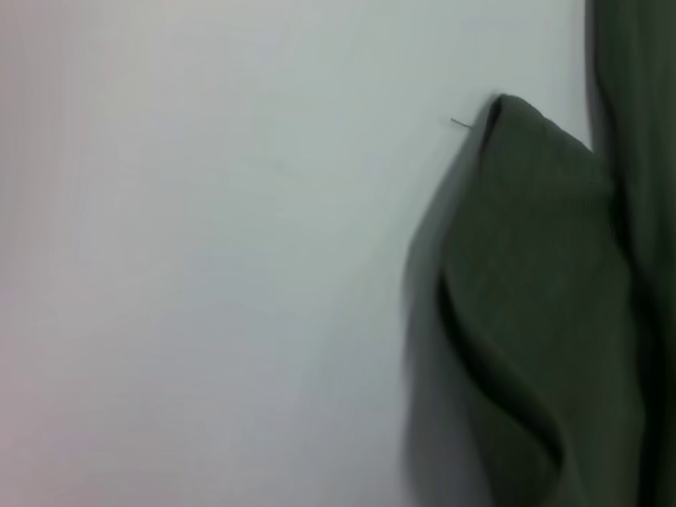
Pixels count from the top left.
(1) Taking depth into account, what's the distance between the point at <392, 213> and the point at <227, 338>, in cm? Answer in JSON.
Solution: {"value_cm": 5.2}
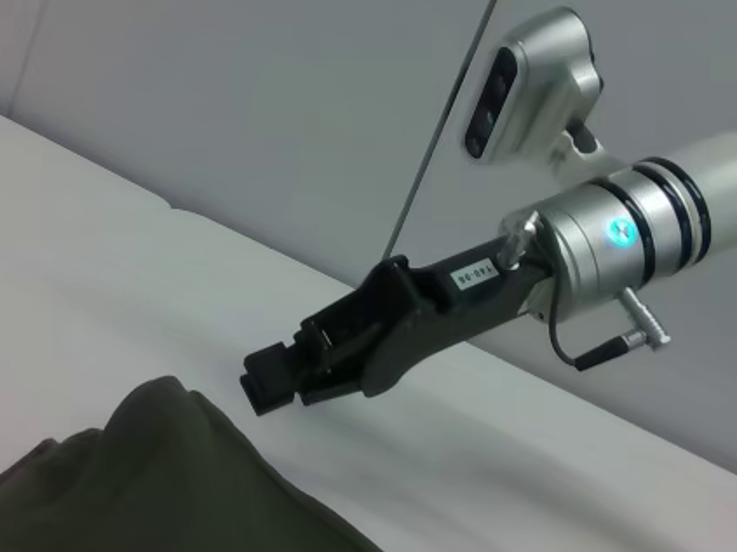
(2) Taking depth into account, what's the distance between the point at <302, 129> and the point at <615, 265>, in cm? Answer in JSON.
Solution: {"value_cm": 42.9}
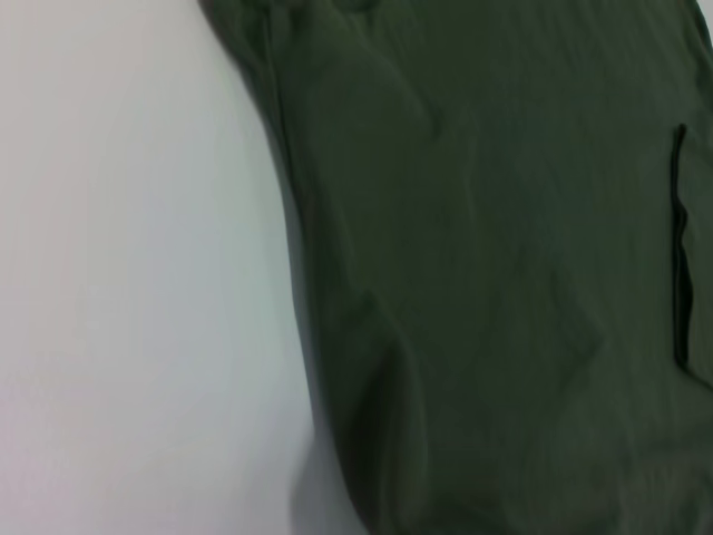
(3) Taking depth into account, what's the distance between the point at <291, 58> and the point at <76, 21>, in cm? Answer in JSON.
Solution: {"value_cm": 7.1}
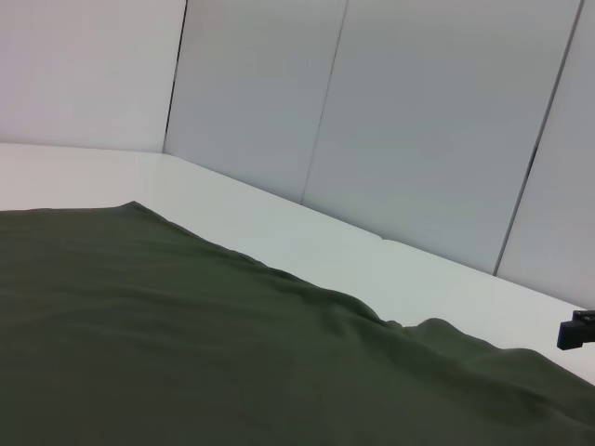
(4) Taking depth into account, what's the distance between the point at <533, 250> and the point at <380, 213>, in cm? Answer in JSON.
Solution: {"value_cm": 25.0}
